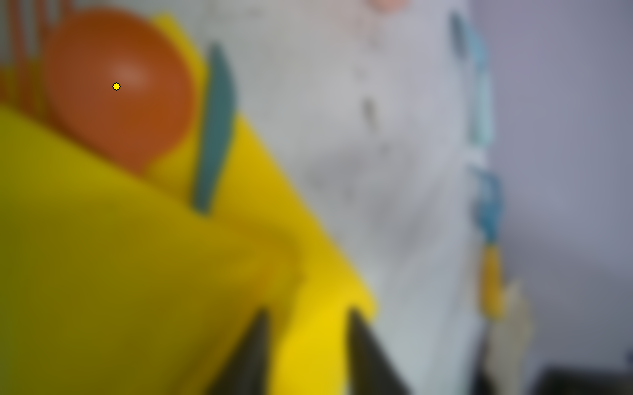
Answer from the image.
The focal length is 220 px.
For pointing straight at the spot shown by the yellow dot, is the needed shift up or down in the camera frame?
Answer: up
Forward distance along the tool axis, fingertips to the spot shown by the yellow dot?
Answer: around 2.4 centimeters
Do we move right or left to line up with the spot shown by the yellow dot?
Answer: left
